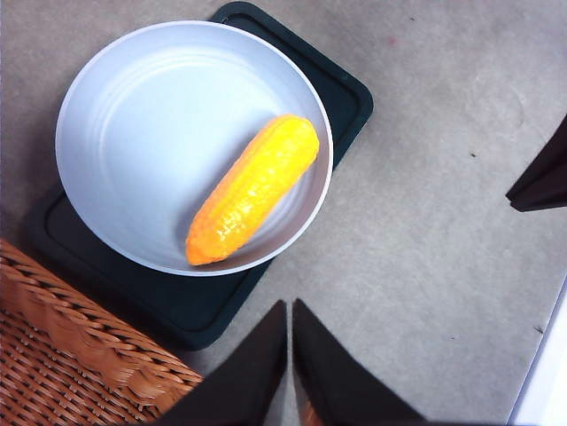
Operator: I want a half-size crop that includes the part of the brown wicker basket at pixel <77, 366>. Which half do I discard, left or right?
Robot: right
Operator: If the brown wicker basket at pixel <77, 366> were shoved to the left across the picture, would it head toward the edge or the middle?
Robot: the edge
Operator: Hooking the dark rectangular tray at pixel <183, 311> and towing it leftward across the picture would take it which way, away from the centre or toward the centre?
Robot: away from the centre
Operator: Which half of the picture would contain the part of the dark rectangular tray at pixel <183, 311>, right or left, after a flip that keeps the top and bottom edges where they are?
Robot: right
